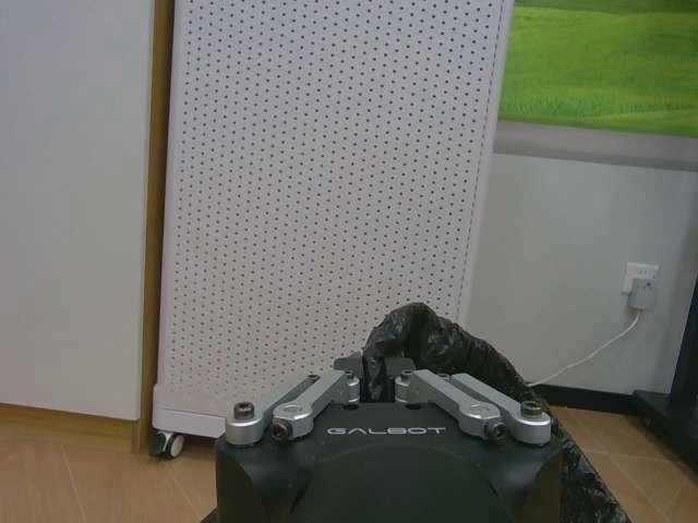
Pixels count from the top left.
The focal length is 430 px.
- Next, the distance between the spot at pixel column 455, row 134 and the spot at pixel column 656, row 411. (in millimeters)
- 911 millimeters
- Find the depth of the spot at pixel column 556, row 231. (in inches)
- 46.1 inches
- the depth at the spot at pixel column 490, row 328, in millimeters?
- 1224 millimeters
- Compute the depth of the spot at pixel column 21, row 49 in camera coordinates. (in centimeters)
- 71.1 centimeters
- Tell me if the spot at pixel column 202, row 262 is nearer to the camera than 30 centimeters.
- nope
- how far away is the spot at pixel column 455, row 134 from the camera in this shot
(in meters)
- 0.693 meters
